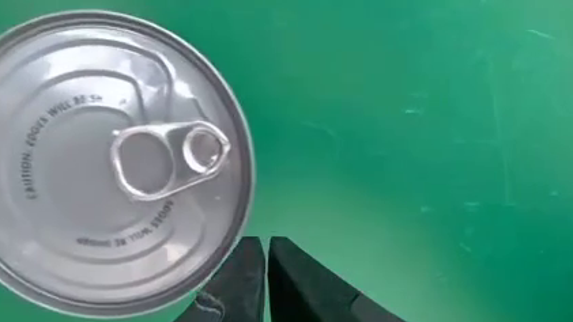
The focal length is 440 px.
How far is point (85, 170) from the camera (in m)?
0.132
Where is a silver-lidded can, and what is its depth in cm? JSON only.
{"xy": [94, 151], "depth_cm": 13.2}
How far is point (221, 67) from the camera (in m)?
0.159
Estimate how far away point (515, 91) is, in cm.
16.9
